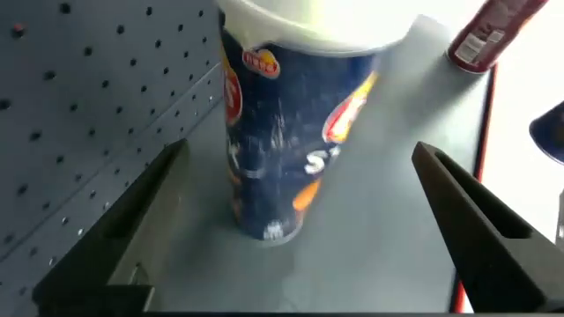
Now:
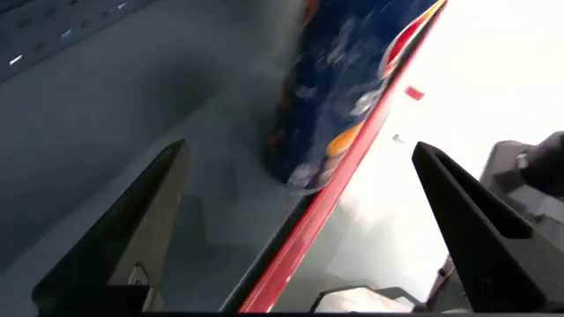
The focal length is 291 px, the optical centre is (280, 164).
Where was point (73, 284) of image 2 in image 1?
on the gripper
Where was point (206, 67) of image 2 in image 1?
hidden
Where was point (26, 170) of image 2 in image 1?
out of view
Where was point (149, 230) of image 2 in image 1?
on the gripper
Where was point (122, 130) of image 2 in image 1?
[240, 280]
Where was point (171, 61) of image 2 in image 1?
hidden
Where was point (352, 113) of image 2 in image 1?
moved
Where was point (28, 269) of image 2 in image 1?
out of view
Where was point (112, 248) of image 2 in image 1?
on the gripper
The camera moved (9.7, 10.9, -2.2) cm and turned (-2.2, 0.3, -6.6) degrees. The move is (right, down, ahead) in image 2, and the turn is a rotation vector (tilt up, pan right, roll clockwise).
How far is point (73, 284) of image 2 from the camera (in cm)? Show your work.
In image 1: it moves with the camera, so can't triangulate
Depth ≈ 6.5 cm
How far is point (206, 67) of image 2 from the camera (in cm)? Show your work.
In image 1: hidden, so can't triangulate
Depth ≈ 30.9 cm
